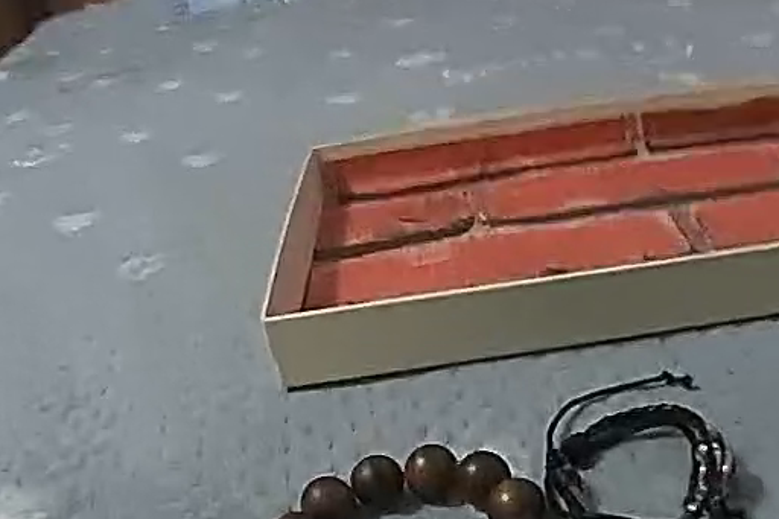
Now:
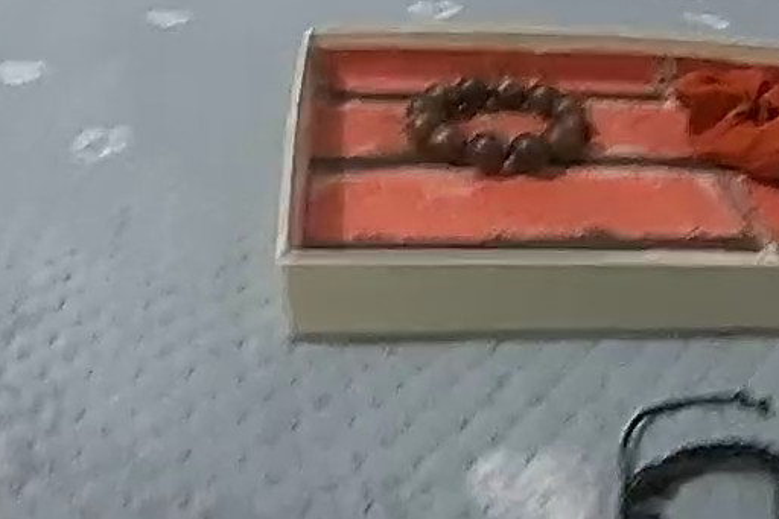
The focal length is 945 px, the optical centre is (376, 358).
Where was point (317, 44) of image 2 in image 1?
[321, 157]
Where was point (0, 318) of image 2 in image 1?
[56, 406]
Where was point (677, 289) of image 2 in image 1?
[602, 297]
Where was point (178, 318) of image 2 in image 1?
[197, 387]
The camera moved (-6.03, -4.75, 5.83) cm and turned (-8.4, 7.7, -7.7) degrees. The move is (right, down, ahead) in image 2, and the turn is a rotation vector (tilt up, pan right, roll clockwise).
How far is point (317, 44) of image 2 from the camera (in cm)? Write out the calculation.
Match in image 1: (321, 157)
Lens distortion: too large to triangulate
Estimated depth ≈ 50.5 cm
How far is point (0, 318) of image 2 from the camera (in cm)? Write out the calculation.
Match in image 1: (56, 406)
Lens distortion: too large to triangulate
Estimated depth ≈ 34.6 cm
